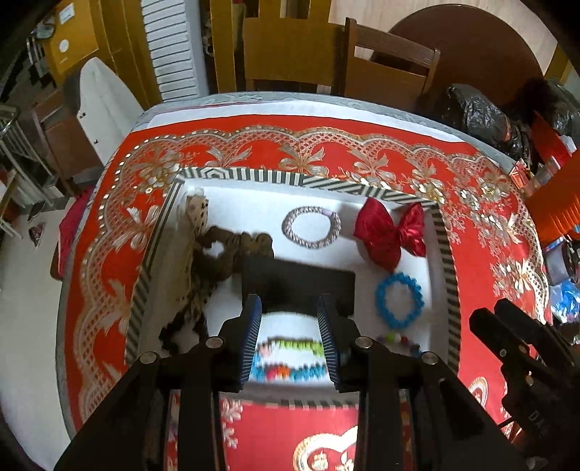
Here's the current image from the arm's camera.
Do you see a striped-rim white tray anywhere?
=> Yes.
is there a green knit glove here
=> No.
Point to the flat black pouch. Write N/A for anything that's not in the picture.
=> (x=297, y=286)
